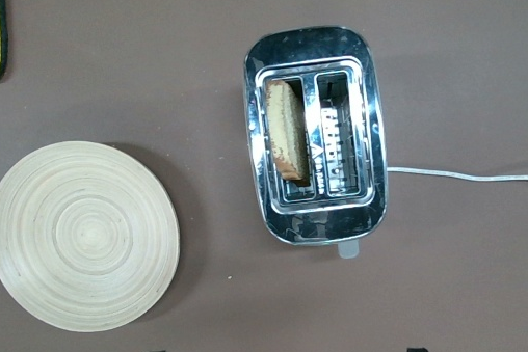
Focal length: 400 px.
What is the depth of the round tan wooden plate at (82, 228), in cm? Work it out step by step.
Actual size: about 30.5 cm
Opposite edges: (83, 142), (83, 330)
Size in pixels = 330 - 142 = 188 px
Distance from the camera = focal length * actual size / size in pixels = 400 * 30.5 / 188 = 64.9 cm
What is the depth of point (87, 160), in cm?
62.3
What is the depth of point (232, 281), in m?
0.669
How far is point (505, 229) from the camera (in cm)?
65.2
